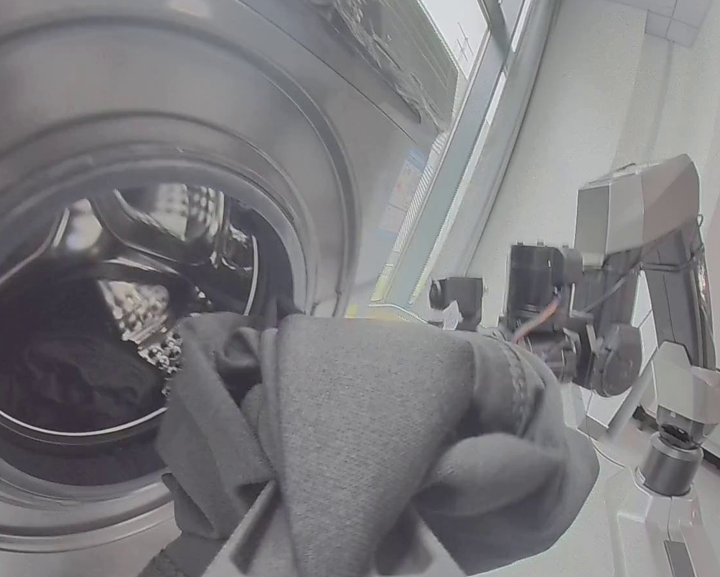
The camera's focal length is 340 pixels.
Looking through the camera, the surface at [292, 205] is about 269 mm away.
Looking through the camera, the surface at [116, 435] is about 283 mm away.
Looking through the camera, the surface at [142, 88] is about 132 mm away.
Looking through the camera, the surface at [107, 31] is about 102 mm away.
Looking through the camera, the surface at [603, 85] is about 1833 mm away.
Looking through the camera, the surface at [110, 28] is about 102 mm away.
